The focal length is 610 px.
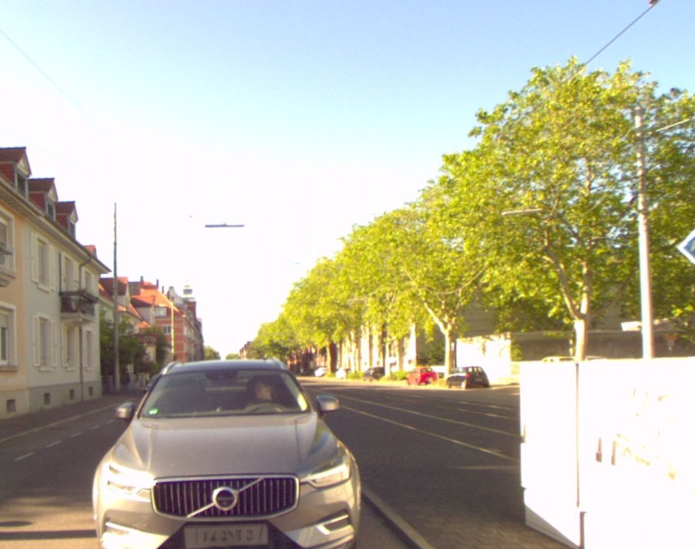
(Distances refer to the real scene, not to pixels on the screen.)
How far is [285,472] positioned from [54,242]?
2389cm

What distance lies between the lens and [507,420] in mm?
16437

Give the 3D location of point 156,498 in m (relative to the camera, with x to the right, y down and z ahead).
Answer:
(-1.19, 1.38, 3.47)

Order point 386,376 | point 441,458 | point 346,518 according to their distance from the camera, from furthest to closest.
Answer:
point 386,376 → point 441,458 → point 346,518

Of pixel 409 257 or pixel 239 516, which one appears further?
pixel 409 257

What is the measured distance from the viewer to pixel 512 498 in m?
7.22

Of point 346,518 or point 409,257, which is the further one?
point 409,257

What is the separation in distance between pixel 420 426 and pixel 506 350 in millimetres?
33869

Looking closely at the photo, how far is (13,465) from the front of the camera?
9.89 meters

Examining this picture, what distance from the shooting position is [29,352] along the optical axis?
20.1m

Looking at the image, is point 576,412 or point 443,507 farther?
point 443,507

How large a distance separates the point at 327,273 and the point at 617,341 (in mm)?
35500

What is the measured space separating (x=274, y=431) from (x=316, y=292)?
76.2 m

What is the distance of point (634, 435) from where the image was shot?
4.05 meters

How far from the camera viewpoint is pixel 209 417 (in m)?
6.83

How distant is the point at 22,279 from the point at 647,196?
29.9 meters

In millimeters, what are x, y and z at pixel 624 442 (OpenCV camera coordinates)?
(1690, 1094, 4169)

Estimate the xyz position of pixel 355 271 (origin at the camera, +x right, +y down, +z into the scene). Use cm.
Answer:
(12, -11, 6061)

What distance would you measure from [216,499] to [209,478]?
196 mm

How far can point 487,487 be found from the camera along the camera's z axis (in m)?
7.73

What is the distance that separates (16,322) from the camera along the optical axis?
18972 millimetres

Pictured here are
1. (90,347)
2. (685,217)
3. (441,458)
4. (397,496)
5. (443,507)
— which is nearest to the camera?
(443,507)

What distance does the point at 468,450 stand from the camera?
36.2 feet
